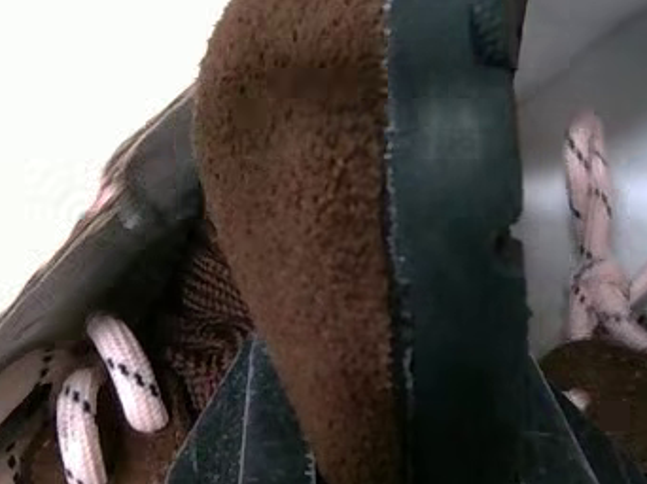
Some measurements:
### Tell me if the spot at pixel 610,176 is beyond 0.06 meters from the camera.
Yep

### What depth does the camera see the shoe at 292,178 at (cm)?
The camera is separated from the shoe at 292,178 by 6.3 centimeters.

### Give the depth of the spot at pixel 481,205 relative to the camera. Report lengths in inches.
Relative to the camera, the spot at pixel 481,205 sits at a depth of 2.4 inches.

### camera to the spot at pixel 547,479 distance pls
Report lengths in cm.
The spot at pixel 547,479 is at a depth of 6.5 centimeters.

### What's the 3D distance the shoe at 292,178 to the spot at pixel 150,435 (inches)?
The distance separating the shoe at 292,178 and the spot at pixel 150,435 is roughly 2.4 inches.

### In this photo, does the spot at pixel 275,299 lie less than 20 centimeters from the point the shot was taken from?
Yep

